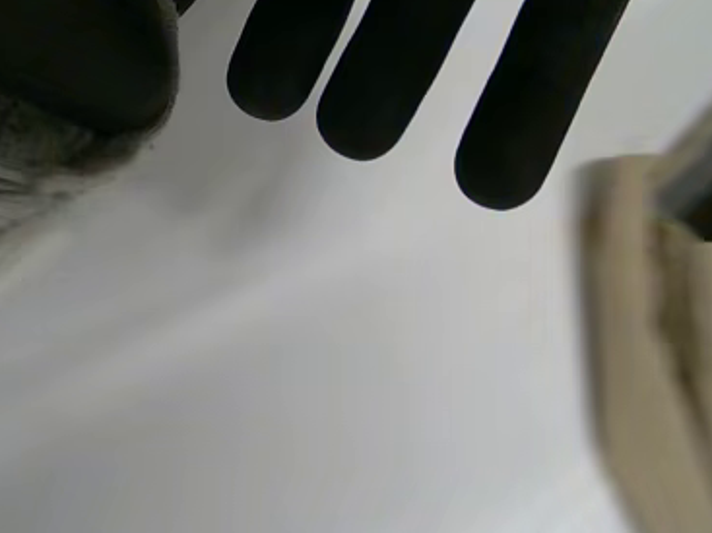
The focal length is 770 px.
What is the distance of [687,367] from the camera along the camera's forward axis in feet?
0.95

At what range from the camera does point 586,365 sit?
1.015 feet

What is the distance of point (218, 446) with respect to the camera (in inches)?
8.38

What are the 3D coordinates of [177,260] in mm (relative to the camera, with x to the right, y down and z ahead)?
(-48, -2, 202)

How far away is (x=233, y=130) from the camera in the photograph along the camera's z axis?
210 mm

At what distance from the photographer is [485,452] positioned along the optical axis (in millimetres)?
276

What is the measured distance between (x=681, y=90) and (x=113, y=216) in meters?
0.29

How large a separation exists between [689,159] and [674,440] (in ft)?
0.41

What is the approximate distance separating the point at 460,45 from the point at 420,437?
5.34 inches

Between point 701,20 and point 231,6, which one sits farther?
point 701,20

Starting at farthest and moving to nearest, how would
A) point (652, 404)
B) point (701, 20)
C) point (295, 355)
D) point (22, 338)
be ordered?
point (701, 20), point (652, 404), point (295, 355), point (22, 338)

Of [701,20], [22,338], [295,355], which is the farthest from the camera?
[701,20]

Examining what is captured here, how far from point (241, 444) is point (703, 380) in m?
0.17

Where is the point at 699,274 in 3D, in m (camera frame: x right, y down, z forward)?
(0.114, 0.002, 0.273)

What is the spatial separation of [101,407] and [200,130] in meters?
0.08

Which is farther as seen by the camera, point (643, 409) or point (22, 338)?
point (643, 409)

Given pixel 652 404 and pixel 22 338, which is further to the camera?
pixel 652 404

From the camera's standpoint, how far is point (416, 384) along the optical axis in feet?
0.84

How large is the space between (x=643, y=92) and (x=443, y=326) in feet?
0.54

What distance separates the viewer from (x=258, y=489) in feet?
0.73

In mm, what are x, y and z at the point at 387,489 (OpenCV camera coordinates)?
(9, 69, 250)

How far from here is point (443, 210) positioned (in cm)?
26.6

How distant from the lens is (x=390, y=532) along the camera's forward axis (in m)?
0.25
